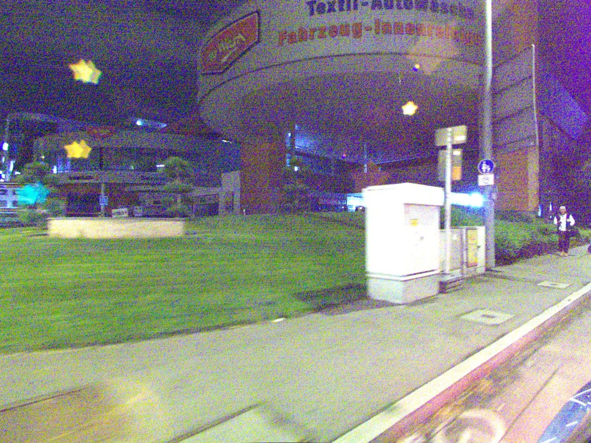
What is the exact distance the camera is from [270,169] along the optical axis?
154 feet

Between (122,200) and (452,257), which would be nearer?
(452,257)

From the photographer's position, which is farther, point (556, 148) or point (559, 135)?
point (559, 135)

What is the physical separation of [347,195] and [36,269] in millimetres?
51872

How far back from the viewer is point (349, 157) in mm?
59935

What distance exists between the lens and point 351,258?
358 inches

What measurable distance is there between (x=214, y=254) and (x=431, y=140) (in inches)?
1814

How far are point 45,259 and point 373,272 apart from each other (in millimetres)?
5427

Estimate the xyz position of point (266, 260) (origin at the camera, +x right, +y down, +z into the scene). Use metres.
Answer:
(-0.61, 0.77, 7.53)

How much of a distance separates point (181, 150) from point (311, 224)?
140 feet

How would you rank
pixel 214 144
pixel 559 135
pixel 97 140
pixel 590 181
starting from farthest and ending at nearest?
1. pixel 214 144
2. pixel 97 140
3. pixel 559 135
4. pixel 590 181

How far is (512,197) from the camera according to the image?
27016 mm

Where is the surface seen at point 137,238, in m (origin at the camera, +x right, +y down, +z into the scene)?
(-3.20, 0.33, 7.36)

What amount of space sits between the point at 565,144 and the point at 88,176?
5919 centimetres

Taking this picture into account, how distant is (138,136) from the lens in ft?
161

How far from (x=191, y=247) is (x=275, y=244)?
2.53 meters

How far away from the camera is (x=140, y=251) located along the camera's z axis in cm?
661

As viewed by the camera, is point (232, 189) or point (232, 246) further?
point (232, 189)

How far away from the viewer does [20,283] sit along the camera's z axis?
5.00m

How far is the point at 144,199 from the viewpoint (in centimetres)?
6608

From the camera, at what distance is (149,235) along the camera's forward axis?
26.8 ft

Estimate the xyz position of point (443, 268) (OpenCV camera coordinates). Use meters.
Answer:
(3.08, 0.93, 7.72)

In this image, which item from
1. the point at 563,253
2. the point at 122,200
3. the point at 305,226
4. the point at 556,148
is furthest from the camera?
the point at 122,200
